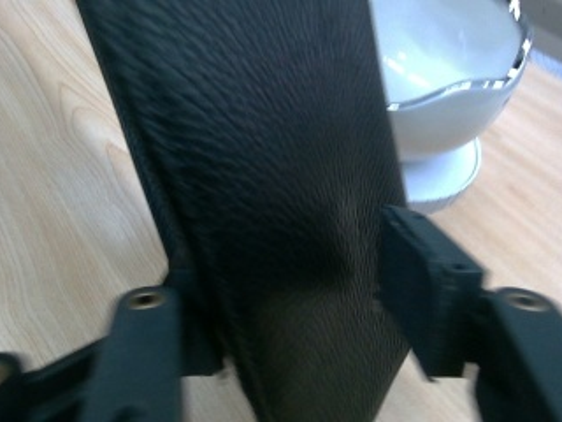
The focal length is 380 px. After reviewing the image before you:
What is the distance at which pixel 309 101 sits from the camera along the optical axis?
3.20 inches

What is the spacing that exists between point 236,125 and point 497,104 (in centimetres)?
18.5

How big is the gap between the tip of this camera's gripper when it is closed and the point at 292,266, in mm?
33

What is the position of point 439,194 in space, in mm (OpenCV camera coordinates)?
(102, -11, 247)

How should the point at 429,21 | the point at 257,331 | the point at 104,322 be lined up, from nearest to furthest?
1. the point at 257,331
2. the point at 104,322
3. the point at 429,21

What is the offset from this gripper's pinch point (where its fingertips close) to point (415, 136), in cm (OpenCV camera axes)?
(6.5, -4.7, 9.3)

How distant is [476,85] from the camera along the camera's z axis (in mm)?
186

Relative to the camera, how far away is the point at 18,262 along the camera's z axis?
17.7 centimetres

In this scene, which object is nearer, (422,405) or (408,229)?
(408,229)

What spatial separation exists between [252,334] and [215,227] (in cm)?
2.3

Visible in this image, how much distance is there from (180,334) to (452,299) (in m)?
0.048

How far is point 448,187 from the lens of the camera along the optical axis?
25.2 cm

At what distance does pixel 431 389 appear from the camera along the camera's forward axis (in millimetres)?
179

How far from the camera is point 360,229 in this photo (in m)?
0.094

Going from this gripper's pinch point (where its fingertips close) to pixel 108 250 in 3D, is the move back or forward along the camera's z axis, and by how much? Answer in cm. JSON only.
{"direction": "forward", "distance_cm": 7.8}

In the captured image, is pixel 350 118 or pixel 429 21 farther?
pixel 429 21

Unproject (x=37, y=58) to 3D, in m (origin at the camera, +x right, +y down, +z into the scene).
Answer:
(-0.179, -0.112, 0.276)

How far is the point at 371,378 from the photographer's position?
0.345 feet

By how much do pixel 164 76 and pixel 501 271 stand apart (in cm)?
23.8

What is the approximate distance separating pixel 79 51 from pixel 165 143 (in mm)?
289

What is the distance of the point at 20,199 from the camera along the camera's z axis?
199 millimetres

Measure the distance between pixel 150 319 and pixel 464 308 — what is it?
0.184 feet

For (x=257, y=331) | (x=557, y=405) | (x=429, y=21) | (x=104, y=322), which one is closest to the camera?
(x=557, y=405)

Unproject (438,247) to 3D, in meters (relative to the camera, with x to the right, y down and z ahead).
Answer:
(0.032, 0.007, 0.077)

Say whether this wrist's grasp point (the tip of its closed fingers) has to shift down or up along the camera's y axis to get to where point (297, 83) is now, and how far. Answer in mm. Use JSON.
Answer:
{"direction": "up", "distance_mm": 33}

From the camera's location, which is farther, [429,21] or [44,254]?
[429,21]

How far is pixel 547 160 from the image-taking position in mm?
321
